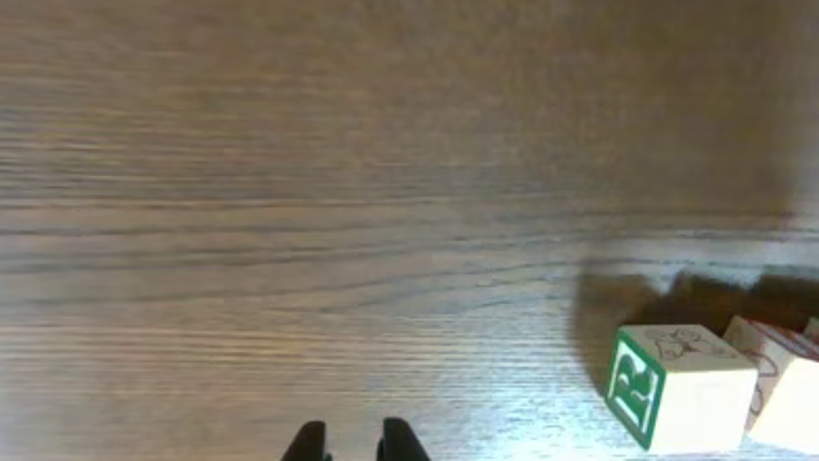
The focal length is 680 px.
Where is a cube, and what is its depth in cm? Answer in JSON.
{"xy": [681, 380], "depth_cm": 20.1}
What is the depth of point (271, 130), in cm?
19.1
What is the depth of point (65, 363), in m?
0.203
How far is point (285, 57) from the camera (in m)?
0.185
